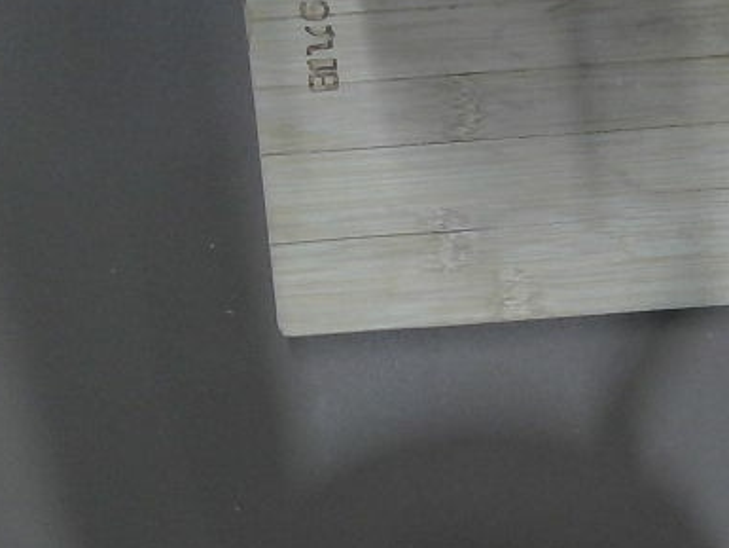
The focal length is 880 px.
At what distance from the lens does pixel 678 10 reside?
0.28 meters

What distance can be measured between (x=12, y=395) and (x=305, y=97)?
0.16 meters

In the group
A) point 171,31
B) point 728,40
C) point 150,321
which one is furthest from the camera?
point 150,321

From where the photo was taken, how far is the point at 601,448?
1.077 feet

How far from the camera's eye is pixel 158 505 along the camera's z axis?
34.5 centimetres

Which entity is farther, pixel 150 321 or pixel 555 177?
pixel 150 321

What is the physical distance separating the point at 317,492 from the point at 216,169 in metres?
0.13

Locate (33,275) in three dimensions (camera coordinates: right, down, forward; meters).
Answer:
(-0.121, 0.000, 0.331)

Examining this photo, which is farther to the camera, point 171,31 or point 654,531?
point 654,531

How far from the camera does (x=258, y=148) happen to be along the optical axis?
0.985 ft

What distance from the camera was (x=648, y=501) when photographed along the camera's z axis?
33.1 centimetres

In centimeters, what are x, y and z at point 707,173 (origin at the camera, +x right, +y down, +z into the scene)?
(11.7, -3.4, 29.1)

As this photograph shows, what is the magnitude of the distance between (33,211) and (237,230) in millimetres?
74

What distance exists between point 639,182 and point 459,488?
13.4cm

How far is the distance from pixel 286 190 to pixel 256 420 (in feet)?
0.30

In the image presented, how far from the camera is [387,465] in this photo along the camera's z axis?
33.6cm

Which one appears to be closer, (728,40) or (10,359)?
(728,40)

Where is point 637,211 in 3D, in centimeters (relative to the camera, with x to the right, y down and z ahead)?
(9.4, -2.2, 29.5)

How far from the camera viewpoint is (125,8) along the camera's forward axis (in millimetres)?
309

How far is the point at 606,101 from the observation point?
28.9 centimetres

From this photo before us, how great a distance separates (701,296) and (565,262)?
50 millimetres

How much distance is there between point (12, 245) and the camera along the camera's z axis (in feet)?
1.08

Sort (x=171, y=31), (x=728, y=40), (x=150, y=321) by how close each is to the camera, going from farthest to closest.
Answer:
(x=150, y=321) > (x=171, y=31) > (x=728, y=40)
